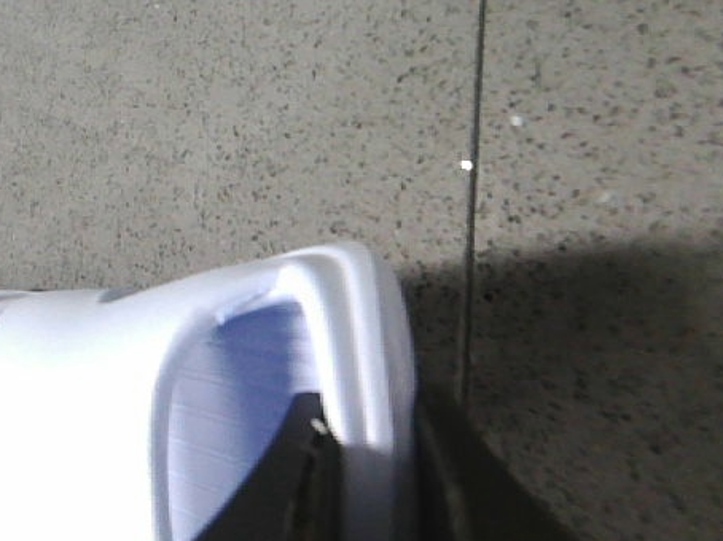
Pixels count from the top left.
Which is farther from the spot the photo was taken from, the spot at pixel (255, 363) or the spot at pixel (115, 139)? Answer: spot at pixel (115, 139)
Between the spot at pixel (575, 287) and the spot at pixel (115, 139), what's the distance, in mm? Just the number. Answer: 259
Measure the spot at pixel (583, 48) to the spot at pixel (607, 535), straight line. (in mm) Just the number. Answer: 134
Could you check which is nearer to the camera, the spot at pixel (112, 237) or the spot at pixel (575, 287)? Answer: spot at pixel (575, 287)
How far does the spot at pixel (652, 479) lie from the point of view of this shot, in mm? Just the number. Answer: 191
